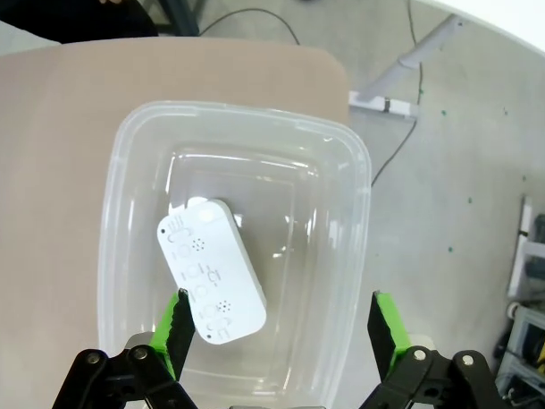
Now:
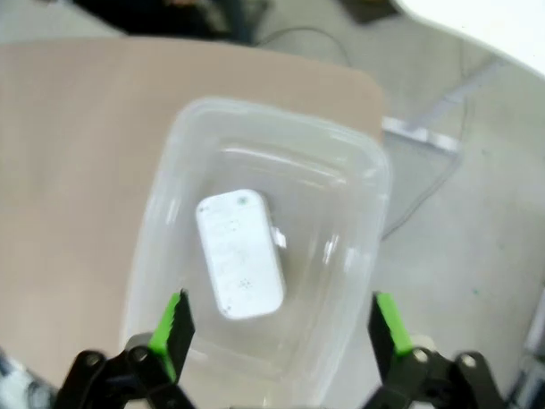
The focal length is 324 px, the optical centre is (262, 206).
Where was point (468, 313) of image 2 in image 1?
[449, 274]
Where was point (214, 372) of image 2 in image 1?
[208, 395]
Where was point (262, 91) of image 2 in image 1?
[210, 84]
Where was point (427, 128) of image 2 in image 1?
[384, 96]
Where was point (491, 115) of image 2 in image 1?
[447, 75]
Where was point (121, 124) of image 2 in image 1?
[60, 144]
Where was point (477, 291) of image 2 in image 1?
[455, 251]
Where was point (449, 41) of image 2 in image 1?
[397, 6]
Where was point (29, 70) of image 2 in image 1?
out of view
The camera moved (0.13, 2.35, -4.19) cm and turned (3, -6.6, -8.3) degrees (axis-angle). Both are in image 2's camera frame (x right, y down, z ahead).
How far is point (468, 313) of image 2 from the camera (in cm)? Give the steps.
Match in image 1: (449, 274)
Lens distortion: too large to triangulate
Depth ≈ 124.1 cm
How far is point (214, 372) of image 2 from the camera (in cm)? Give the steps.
Match in image 1: (208, 395)
Lens distortion: too large to triangulate
Depth ≈ 38.9 cm
